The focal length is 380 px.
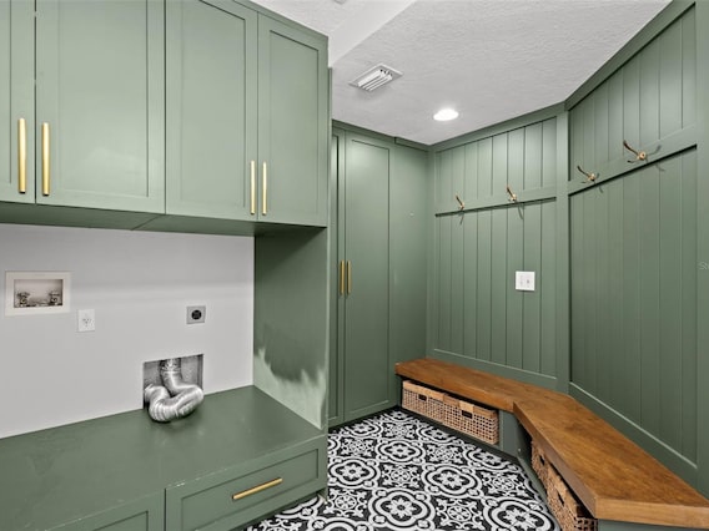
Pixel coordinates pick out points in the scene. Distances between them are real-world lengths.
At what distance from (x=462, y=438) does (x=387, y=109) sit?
2224mm

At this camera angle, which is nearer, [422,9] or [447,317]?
[422,9]

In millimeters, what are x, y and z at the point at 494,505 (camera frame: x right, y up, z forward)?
(689, -1181, 1904)

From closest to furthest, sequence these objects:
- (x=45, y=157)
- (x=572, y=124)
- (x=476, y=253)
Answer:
(x=45, y=157) → (x=572, y=124) → (x=476, y=253)

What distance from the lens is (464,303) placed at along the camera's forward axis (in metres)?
2.99

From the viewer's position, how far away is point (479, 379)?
2.68 meters

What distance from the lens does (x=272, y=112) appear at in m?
1.73

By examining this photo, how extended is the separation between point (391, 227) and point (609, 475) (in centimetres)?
197

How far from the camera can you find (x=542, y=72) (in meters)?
2.05

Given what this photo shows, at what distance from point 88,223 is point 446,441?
2401 millimetres

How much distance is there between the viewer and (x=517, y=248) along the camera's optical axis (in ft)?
8.82

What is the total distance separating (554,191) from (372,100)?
1.29 meters

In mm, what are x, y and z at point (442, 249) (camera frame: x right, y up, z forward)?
(716, 128, 3151)

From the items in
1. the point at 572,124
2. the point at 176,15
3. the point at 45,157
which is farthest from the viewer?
the point at 572,124

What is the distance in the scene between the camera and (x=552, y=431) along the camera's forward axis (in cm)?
192

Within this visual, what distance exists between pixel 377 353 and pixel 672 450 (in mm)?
1733

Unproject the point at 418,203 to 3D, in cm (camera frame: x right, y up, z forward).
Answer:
(53, 51, 318)

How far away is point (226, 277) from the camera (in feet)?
7.53

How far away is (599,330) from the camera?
2123 millimetres

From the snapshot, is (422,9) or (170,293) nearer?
(422,9)

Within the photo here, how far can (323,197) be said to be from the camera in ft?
6.27

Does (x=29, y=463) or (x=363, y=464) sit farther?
(x=363, y=464)

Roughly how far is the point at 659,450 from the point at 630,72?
5.54 feet
